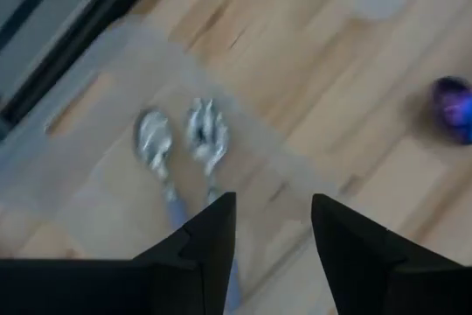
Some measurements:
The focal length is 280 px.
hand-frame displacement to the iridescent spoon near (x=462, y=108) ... right 137 mm, up 22 mm and forward 101 mm
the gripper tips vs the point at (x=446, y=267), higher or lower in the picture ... higher
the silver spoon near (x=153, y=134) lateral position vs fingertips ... left 94 mm
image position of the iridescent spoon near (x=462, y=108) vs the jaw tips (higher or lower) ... higher
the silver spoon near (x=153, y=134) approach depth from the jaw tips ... 133 mm
